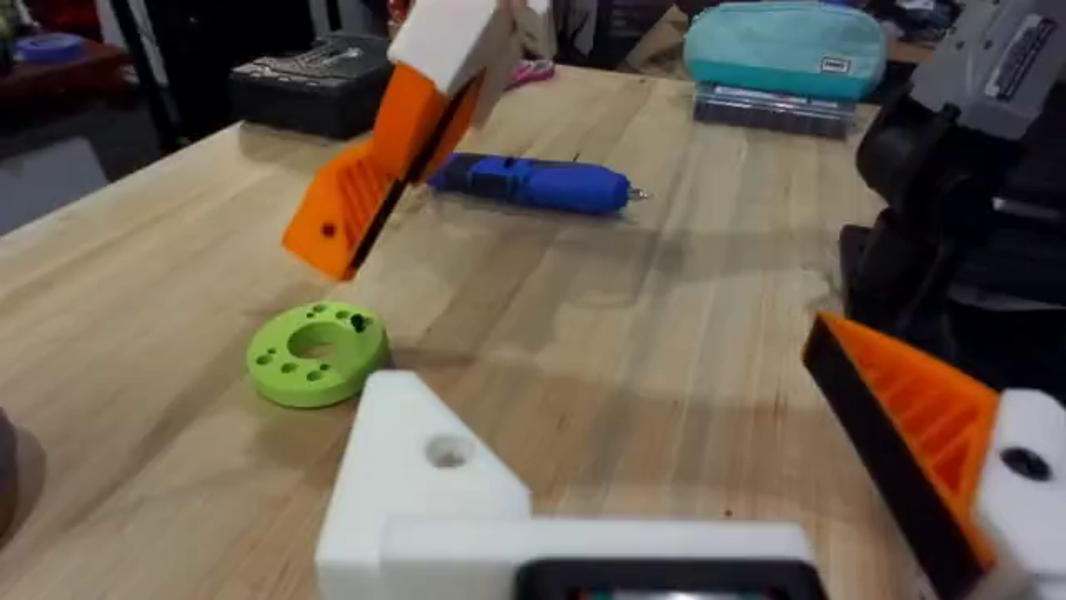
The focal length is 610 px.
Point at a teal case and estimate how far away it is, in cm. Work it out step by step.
Pixel: (801, 49)
Edges: (687, 33), (886, 58)
Apparent size = √((886 − 687)² + (58 − 33)²) = 201 px
Actual size ≈ 23.3 cm
Distance from the camera = focal length × actual size / apparent size = 610 × 23.3 / 201 = 70.7 cm
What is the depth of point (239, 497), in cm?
32.8
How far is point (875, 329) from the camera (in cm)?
43.0
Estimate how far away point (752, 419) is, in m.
0.378
